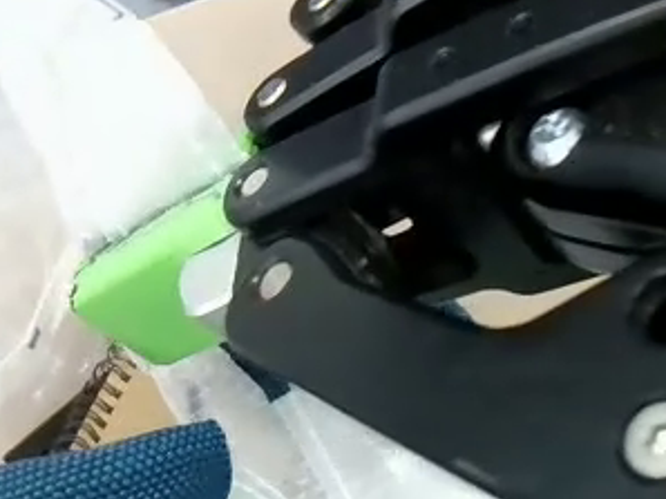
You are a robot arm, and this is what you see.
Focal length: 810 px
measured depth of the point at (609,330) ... 0.057 meters.
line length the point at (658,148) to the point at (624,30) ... 0.012 meters.
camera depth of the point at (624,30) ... 0.067 meters.
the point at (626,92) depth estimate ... 0.068 meters.
